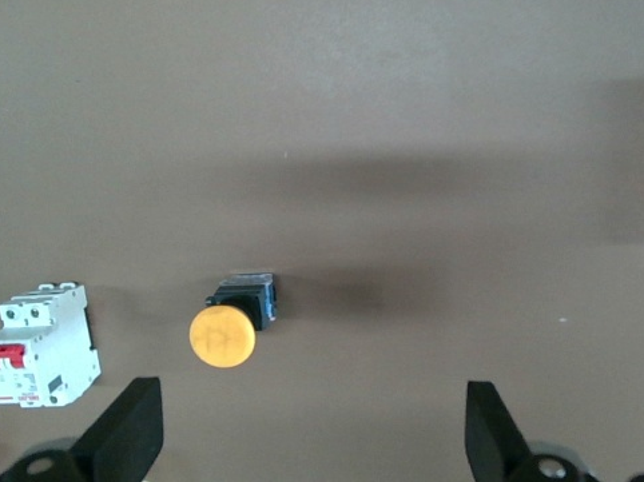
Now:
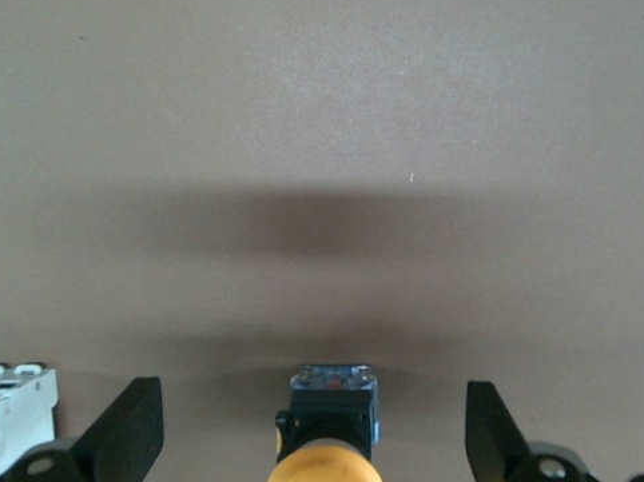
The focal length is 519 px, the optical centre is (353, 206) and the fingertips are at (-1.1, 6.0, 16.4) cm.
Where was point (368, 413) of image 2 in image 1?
[258, 296]
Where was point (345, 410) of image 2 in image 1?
[245, 295]
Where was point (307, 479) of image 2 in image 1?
[210, 321]
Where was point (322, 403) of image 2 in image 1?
[234, 292]
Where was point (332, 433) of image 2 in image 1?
[231, 304]
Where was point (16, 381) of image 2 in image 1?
[61, 290]
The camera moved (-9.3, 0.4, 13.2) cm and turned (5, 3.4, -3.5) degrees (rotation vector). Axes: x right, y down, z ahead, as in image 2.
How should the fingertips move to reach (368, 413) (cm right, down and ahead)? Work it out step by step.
In image 1: (258, 296)
Lens distortion: small
Without the rotation = (258, 296) rotated by (-5, -3.4, 3.5) degrees = (217, 338)
Shift in x = 217 - 368 = -151 px
Pixels from centre = 217 - 353 = -136 px
Depth = (focal length * move right - pixels from centre * move ahead) / shift = (519 * (-9.3) - (-136) * 13.2) / (-151) = (-4826.7 - (-1795.2)) / (-151) = -3031.5 / (-151) = 20.1 cm
Right of the camera = (x - centre x) * depth / focal length = (368 - 353) * 20.1 / 519 = 0.6 cm
Down from the camera = (y - centre y) * depth / focal length = (413 - 206) * 20.1 / 519 = 8.0 cm
From the fingertips = (right, down, depth) - fingertips = (0.6, 8.0, 20.1) - (-1.1, 6.0, 16.4) = (1.7, 2.0, 3.7) cm
Would closing now pinch that exact spot? no
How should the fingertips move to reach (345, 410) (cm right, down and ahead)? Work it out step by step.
In image 1: (245, 295)
Lens distortion: small
Without the rotation = (245, 295) rotated by (-5, -3.4, 3.5) degrees = (203, 336)
Shift in x = 203 - 345 = -142 px
Pixels from centre = 203 - 353 = -150 px
Depth = (focal length * move right - pixels from centre * move ahead) / shift = (519 * (-9.3) - (-150) * 13.2) / (-142) = (-4826.7 - (-1980)) / (-142) = -2846.7 / (-142) = 20.0 cm
Right of the camera = (x - centre x) * depth / focal length = (345 - 353) * 20.0 / 519 = -0.3 cm
Down from the camera = (y - centre y) * depth / focal length = (410 - 206) * 20.0 / 519 = 7.9 cm
From the fingertips = (right, down, depth) - fingertips = (-0.3, 7.9, 20.0) - (-1.1, 6.0, 16.4) = (0.8, 1.9, 3.6) cm
Would closing now pinch that exact spot? no
